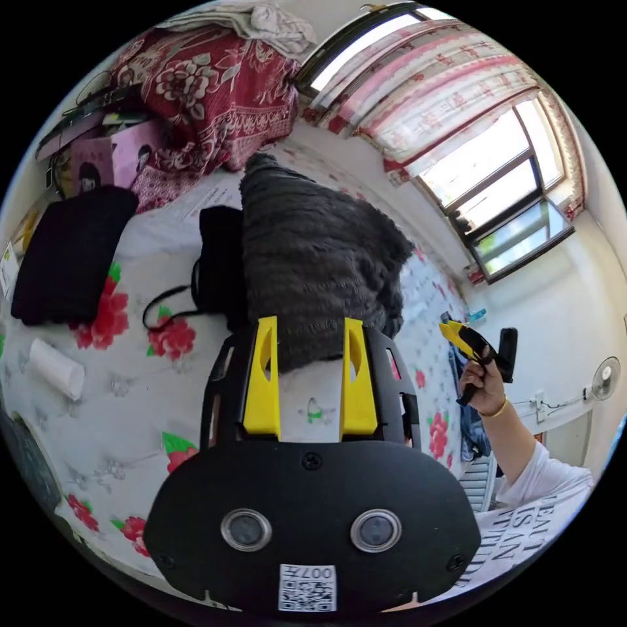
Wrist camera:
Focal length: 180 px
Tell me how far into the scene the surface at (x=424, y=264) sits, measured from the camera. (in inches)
48.7 inches
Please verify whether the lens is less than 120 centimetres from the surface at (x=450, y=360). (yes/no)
yes
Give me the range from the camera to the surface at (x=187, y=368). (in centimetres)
23.3 centimetres
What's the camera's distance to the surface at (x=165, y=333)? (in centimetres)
23.0 centimetres
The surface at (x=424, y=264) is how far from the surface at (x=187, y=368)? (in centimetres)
152.9 centimetres
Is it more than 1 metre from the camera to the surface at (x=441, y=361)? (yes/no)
no
